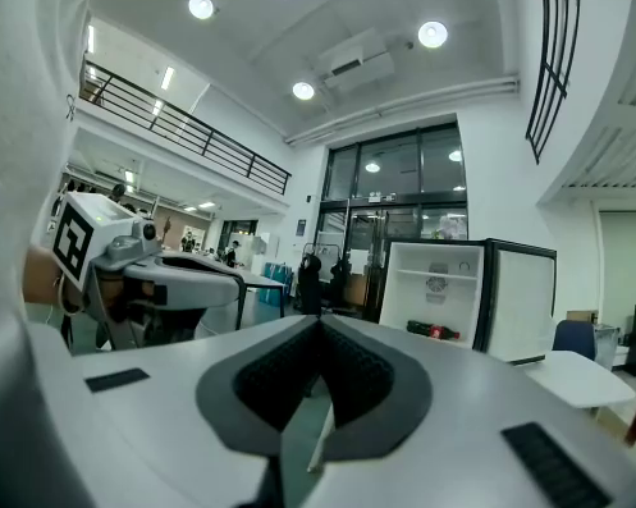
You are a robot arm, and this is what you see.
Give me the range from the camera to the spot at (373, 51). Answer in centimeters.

255.7

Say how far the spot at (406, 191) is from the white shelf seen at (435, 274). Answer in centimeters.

359.6

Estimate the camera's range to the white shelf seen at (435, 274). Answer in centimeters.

86.7

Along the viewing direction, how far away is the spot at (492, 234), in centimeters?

254.6

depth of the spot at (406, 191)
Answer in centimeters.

384.9

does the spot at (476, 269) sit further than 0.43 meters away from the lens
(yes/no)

Yes

